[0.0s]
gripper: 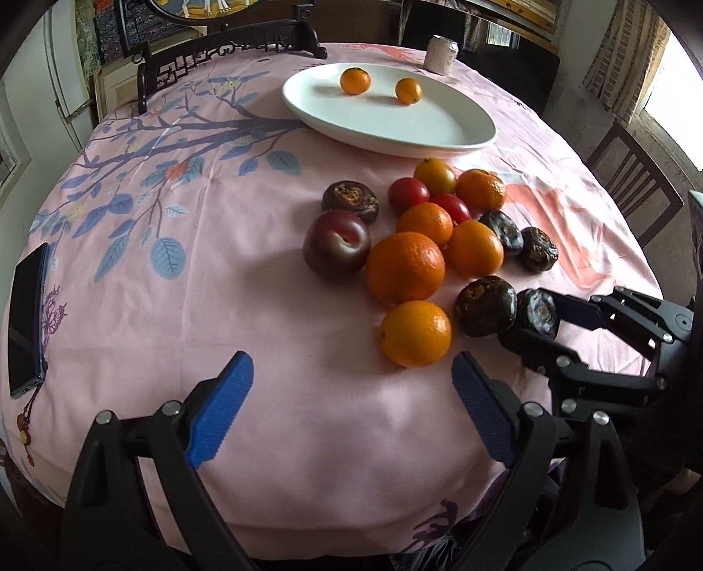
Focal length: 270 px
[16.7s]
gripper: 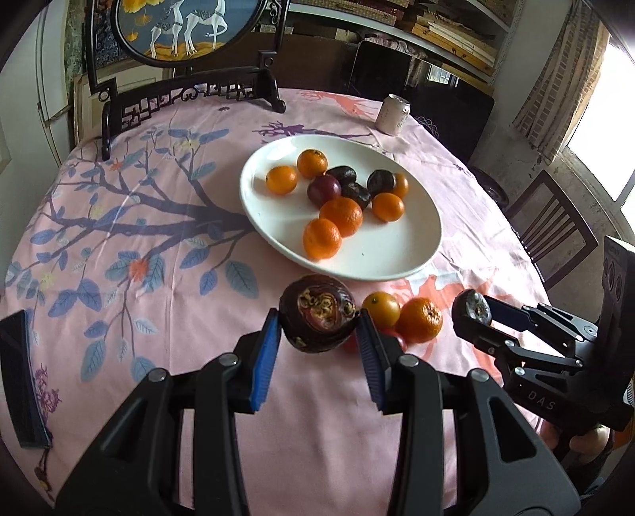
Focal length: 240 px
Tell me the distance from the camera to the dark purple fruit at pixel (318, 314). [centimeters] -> The depth at the dark purple fruit at pixel (318, 314) is 11.3 cm.
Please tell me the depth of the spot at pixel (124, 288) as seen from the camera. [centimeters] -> The spot at pixel (124, 288) has a depth from the camera of 18.0 cm.
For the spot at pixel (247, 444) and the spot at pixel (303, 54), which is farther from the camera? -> Of the spot at pixel (247, 444) and the spot at pixel (303, 54), the camera is farther from the spot at pixel (303, 54).
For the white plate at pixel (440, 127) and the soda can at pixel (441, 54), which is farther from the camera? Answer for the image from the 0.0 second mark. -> Of the white plate at pixel (440, 127) and the soda can at pixel (441, 54), the more distant from the viewpoint is the soda can.
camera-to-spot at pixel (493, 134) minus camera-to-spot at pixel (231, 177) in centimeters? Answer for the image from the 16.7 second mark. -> How much farther the spot at pixel (493, 134) is than the spot at pixel (231, 177) from the camera: 87.5 cm.
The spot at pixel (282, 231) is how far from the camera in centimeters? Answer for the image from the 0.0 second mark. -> The spot at pixel (282, 231) lies at roughly 18.2 cm from the camera.
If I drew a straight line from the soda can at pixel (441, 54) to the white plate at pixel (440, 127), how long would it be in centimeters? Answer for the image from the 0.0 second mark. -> A straight line from the soda can at pixel (441, 54) to the white plate at pixel (440, 127) would be 32.1 cm long.
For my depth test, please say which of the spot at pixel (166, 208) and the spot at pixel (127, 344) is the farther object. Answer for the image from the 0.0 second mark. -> Between the spot at pixel (166, 208) and the spot at pixel (127, 344), the one lying at greater depth is the spot at pixel (166, 208).
